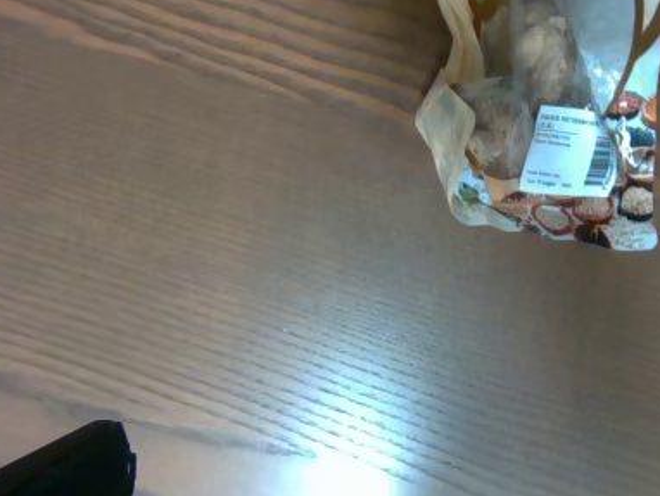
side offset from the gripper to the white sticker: 0.081 meters to the right
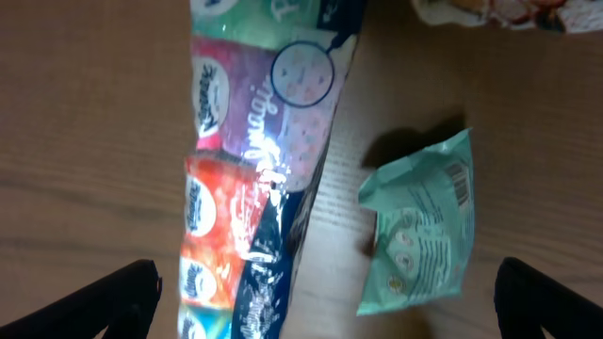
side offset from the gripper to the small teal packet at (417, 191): 0.063 meters to the right
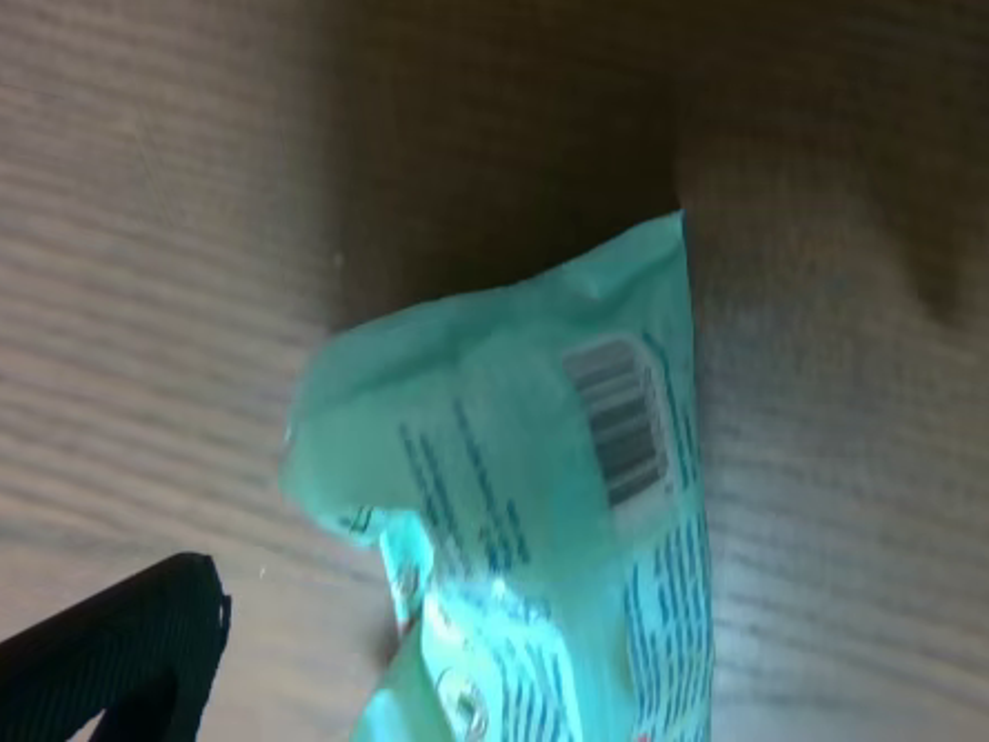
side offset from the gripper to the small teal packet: 0.010 meters to the left
